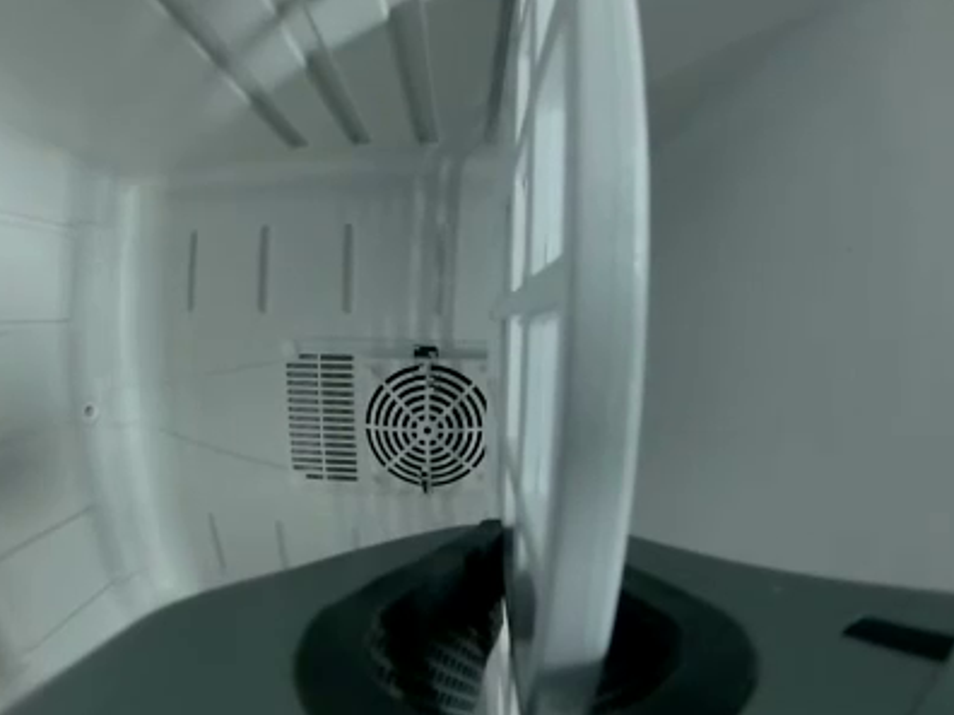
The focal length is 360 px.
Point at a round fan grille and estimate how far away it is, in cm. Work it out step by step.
Location: (427, 422)
Opposite edges: (377, 388), (481, 462)
Size in pixels = √((481 - 377)² + (462 - 388)²) = 128 px
Physical size ≈ 8.3 cm
Depth = focal length · physical size / size in pixels = 360 · 8.3 / 128 = 23.3 cm
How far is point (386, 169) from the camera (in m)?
0.218
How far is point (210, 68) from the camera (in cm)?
11.2
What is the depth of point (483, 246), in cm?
22.8
